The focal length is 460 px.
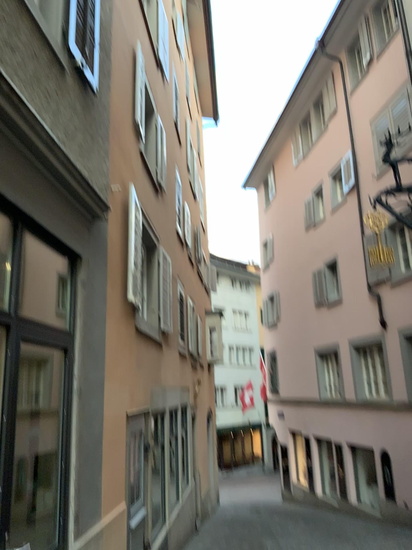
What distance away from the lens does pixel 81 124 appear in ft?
13.4

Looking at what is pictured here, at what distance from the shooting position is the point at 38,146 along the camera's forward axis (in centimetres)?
301

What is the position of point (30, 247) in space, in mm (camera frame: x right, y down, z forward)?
(-1175, -175, 3061)

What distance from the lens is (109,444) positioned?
14.2 feet

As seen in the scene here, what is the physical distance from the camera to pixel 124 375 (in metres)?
4.87

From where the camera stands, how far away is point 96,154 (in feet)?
14.6

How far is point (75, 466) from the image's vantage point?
3564mm

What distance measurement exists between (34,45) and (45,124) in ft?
1.78

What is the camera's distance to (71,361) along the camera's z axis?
3.65 metres

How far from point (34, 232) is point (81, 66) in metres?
1.86

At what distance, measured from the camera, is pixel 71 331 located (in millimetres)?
3650

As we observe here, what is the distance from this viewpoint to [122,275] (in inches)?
195

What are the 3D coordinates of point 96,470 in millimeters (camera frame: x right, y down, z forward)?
(-956, 1706, 3990)

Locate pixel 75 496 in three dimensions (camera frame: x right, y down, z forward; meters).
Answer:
(-1.01, 1.71, 3.53)
